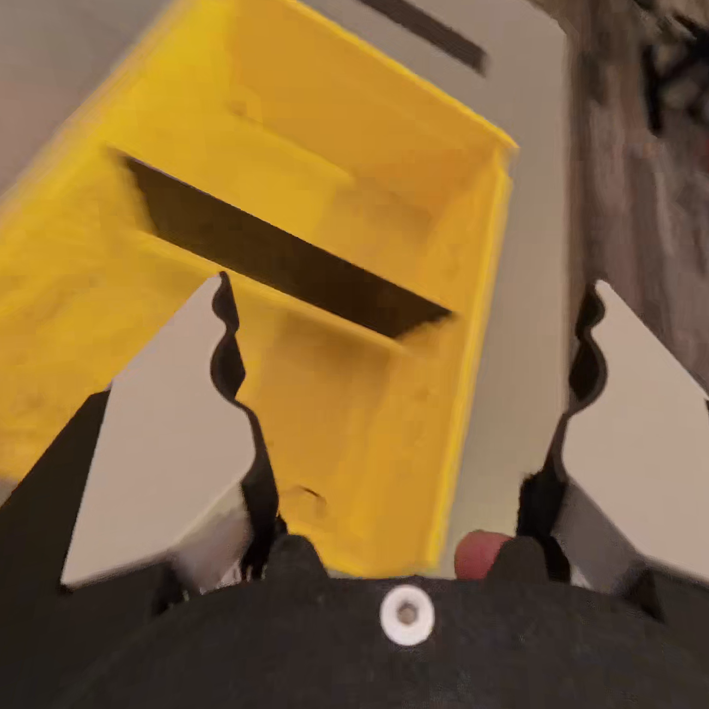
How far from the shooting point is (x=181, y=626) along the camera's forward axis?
54 millimetres

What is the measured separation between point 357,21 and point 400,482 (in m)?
0.447

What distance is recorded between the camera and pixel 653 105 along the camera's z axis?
181.3 centimetres

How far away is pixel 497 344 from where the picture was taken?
14.52 inches

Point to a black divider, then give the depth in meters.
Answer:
(278, 249), 0.264 meters

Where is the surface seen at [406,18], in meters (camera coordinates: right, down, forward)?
(0.060, -0.372, 0.444)

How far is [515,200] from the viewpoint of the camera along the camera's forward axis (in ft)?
1.391

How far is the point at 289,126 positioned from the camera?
339mm

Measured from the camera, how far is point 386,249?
35.7cm

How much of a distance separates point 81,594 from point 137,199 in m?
0.245

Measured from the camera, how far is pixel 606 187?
5.152 feet

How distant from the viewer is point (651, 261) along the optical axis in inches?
60.44

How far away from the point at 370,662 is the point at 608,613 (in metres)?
0.027

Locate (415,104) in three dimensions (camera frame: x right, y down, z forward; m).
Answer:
(0.046, -0.179, 0.291)

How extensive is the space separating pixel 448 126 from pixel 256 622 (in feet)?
1.062
